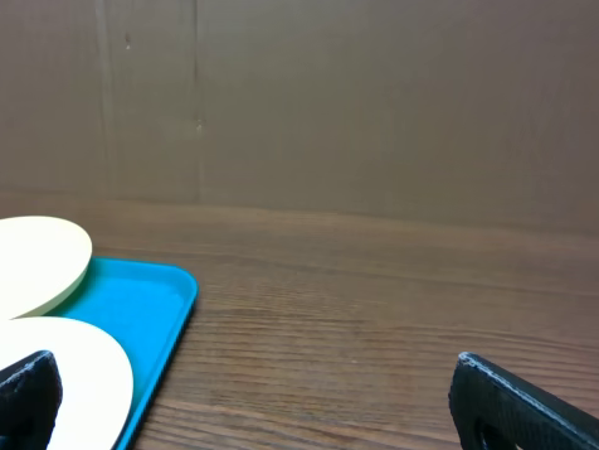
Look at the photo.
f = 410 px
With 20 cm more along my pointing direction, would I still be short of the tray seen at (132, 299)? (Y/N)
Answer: Y
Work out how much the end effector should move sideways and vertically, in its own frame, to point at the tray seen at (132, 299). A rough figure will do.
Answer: left: 12 cm; down: 17 cm
